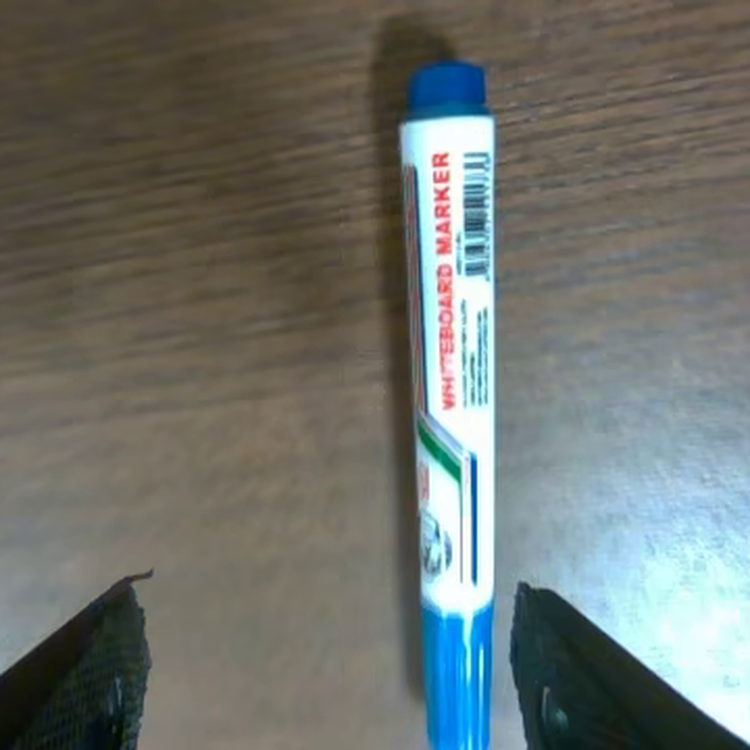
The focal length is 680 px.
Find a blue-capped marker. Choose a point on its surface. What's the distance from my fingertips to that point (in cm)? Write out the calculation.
Where the fingertips would meet: pixel (332, 620), depth ~ 9.5 cm
Blue-capped marker: pixel (448, 144), depth ~ 10.7 cm
Forward = object depth - fingertip depth = 10.7 - 9.5 = 1.2 cm
Right of the fingertips ~ 1.8 cm
Down from the fingertips ~ -7.1 cm
Distance = sqrt(forward**2 + right**2 + down**2) = sqrt(1.2**2 + 1.8**2 + (-7.1)**2) = 7.4 cm
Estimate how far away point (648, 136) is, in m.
0.12
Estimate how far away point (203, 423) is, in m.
0.14
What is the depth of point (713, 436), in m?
0.14
